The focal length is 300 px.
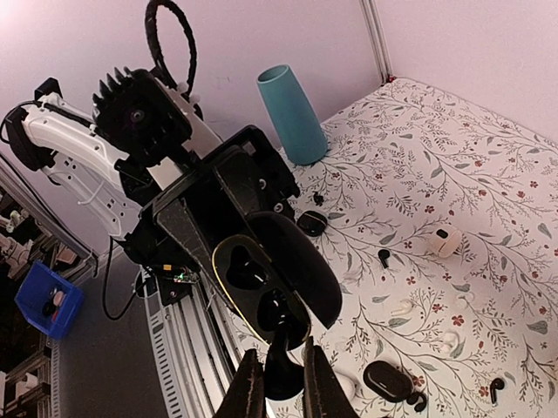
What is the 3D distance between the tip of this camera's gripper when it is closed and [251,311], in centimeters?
2.5

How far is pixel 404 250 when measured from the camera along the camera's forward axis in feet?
1.417

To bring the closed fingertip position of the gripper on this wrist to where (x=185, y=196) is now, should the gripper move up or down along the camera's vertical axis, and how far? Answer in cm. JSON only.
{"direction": "up", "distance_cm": 5.9}

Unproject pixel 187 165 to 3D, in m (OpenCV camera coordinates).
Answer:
(-0.059, -0.027, 0.182)

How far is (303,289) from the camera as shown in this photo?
103mm

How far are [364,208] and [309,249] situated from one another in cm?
43.3

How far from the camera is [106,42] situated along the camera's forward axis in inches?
19.18

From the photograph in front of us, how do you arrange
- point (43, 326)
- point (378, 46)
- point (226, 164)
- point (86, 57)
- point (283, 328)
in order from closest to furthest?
point (283, 328), point (226, 164), point (86, 57), point (43, 326), point (378, 46)

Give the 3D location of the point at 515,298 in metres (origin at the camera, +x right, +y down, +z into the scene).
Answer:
(0.323, 0.125, 0.306)

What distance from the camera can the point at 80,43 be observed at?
1.511ft

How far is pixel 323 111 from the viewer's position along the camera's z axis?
81.2 cm

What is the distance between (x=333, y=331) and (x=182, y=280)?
1.018 ft

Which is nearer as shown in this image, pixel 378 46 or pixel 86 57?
pixel 86 57

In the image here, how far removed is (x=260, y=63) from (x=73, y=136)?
50.1 centimetres

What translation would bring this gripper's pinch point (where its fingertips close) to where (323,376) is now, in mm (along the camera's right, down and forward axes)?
(11, -5, -20)

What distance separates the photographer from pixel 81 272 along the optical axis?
0.730 meters

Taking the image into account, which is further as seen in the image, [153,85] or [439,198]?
[439,198]

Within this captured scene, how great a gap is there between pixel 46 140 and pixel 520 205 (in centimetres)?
71.0

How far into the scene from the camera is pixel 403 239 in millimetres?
445

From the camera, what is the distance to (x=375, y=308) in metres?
0.390

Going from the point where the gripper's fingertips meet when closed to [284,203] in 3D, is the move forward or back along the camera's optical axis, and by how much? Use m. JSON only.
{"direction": "forward", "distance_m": 0.099}

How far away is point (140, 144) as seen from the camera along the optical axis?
139mm

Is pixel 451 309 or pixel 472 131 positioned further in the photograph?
pixel 472 131

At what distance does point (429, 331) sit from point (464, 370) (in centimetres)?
7.4

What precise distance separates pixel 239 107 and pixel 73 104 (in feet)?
1.314

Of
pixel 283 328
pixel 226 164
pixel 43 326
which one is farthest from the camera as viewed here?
pixel 43 326

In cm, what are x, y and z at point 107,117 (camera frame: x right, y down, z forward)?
(-8.0, -4.1, 11.8)
